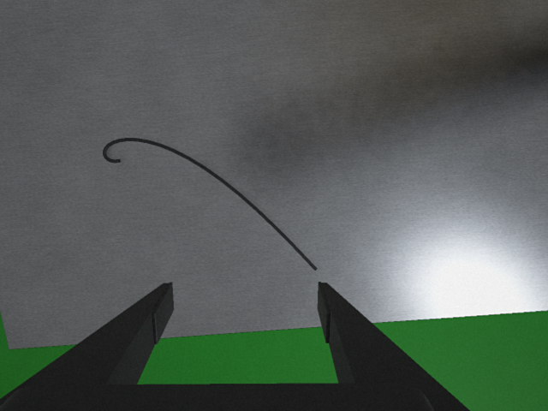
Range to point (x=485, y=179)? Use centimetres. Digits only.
45.0

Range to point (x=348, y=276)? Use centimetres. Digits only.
47.2

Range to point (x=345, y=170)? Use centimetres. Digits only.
44.6

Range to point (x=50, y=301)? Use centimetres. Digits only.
47.3

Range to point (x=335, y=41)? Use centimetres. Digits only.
41.7

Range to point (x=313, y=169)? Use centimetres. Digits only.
44.5

